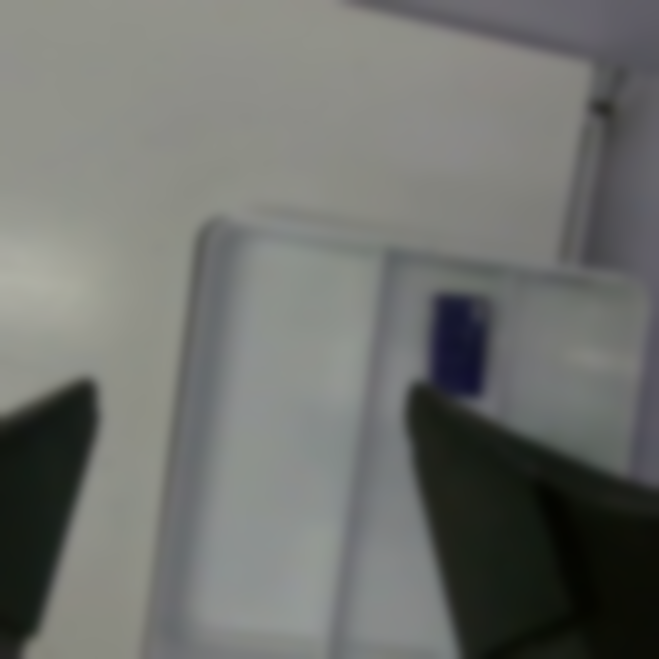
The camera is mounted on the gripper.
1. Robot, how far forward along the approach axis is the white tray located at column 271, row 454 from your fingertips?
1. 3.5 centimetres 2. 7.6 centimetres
2
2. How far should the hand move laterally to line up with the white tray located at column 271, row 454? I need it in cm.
right 0.6 centimetres
